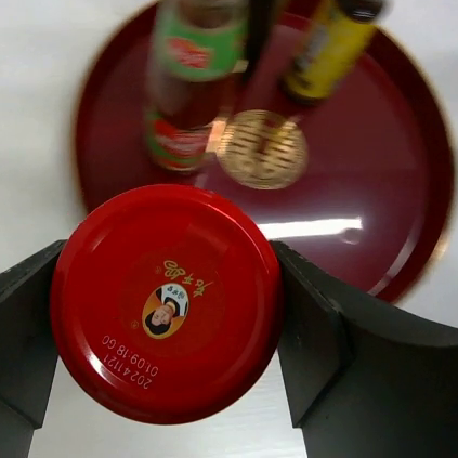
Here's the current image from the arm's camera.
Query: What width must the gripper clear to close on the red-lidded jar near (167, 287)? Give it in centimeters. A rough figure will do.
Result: 6
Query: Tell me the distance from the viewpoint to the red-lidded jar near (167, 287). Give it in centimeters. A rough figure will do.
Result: 12
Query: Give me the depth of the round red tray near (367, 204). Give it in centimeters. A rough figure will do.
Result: 34
